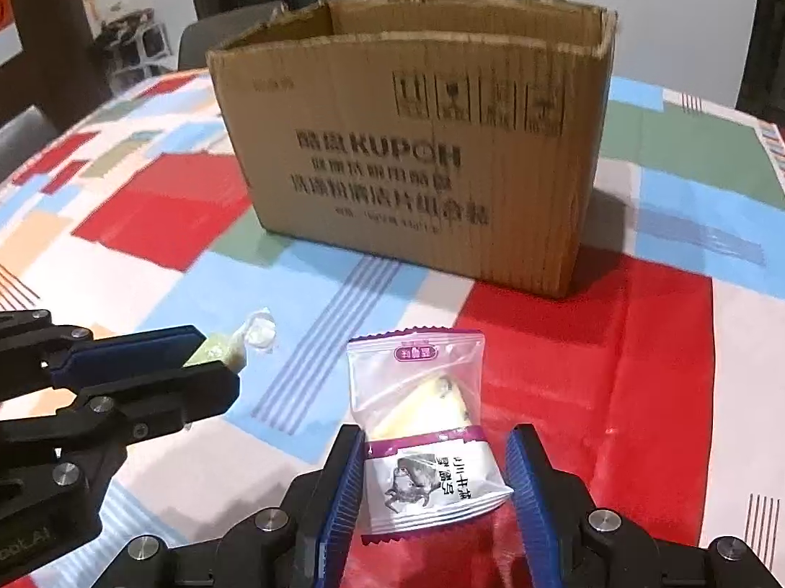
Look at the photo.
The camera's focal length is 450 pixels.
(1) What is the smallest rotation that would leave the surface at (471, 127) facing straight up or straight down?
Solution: 90 deg
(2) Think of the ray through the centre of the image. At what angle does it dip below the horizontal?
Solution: 46 deg
